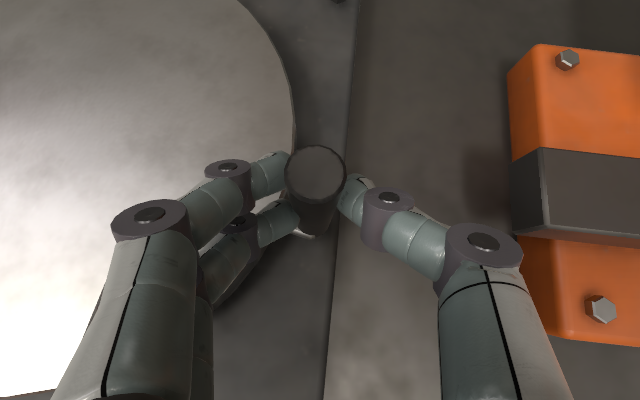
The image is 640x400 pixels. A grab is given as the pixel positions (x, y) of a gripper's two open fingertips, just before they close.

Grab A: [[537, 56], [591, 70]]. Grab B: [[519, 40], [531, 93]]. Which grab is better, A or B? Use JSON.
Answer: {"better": "A", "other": "misses"}

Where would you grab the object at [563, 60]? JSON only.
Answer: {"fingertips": [[543, 47], [584, 79]]}

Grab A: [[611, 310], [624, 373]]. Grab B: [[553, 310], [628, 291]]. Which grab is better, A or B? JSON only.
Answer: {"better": "B", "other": "slips"}

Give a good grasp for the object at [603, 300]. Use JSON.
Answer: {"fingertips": [[590, 276], [599, 342]]}

